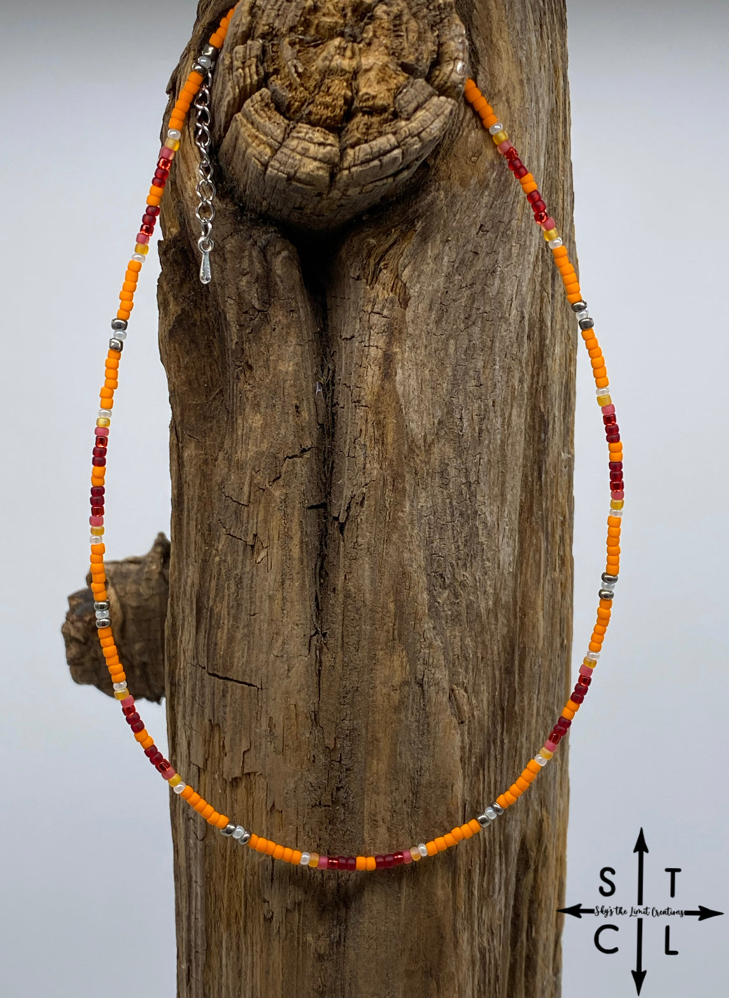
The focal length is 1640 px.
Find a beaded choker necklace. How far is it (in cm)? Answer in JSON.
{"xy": [102, 438], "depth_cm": 31.0}
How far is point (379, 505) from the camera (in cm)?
29.9
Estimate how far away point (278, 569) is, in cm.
30.2
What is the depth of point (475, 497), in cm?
30.3
